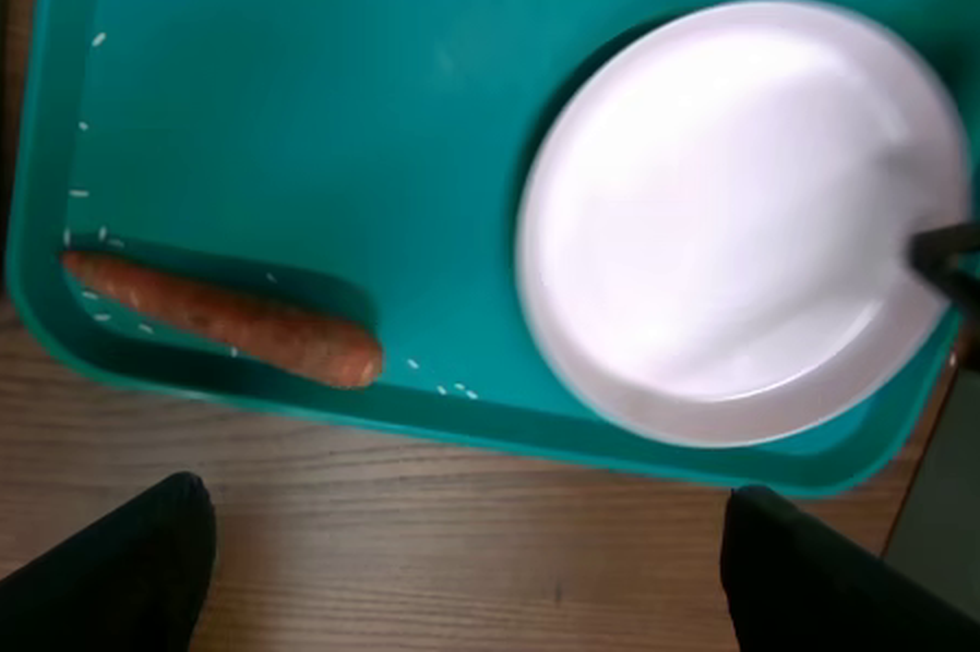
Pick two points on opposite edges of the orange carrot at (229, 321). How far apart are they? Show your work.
True size ~ 11.9 cm
Edge pixels: (77, 278), (379, 364)
Apparent size = sqrt((379 - 77)**2 + (364 - 278)**2) = 314 px
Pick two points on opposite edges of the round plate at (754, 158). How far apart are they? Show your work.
True size ~ 19.5 cm
Edge pixels: (686, 444), (796, 1)
Apparent size = sqrt((796 - 686)**2 + (444 - 1)**2) = 456 px
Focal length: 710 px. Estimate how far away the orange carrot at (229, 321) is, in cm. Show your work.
Depth = focal length * true size / apparent size = 710 * 11.9 / 314 = 26.9 cm
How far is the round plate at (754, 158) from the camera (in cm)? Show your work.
Depth = focal length * true size / apparent size = 710 * 19.5 / 456 = 30.4 cm
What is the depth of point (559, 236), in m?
0.30
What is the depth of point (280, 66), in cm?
26.7
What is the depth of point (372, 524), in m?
0.34
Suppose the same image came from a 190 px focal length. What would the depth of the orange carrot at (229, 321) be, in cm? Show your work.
Depth = focal length * true size / apparent size = 190 * 11.9 / 314 = 7.2 cm
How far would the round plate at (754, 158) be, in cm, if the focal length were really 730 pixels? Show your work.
Depth = focal length * true size / apparent size = 730 * 19.5 / 456 = 31.2 cm
